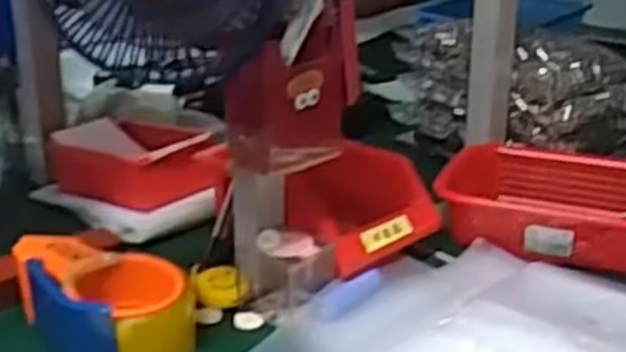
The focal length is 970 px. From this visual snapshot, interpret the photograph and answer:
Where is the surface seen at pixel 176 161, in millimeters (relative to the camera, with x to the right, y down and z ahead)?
(-120, -13, 855)

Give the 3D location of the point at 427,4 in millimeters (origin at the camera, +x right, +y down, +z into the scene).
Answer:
(179, -268, 1513)

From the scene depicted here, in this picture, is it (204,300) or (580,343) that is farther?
(204,300)

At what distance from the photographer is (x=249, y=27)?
64.1 centimetres

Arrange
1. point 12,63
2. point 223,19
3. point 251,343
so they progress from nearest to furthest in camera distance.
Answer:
point 223,19 → point 251,343 → point 12,63

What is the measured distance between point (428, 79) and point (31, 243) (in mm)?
474

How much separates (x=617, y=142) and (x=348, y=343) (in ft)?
1.47

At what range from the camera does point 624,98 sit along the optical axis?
941mm

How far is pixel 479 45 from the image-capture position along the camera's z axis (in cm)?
91.8

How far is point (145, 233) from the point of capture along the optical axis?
84.0 centimetres

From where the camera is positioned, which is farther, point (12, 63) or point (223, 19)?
point (12, 63)

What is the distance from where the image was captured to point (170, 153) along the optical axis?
33.73 inches

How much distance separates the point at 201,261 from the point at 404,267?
0.558ft

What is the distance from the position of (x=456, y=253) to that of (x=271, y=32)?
0.28m

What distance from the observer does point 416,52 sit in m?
1.03

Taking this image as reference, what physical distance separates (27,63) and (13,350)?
0.36 metres

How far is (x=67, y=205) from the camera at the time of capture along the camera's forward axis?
0.91 meters

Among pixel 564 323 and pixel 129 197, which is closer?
pixel 564 323

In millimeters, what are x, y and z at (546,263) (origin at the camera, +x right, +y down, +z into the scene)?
(193, 72, 787)

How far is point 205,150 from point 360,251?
0.581ft

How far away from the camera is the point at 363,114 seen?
3.471 ft

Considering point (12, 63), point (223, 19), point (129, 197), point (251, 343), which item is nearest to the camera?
point (223, 19)

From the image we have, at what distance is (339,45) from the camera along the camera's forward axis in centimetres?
70.1
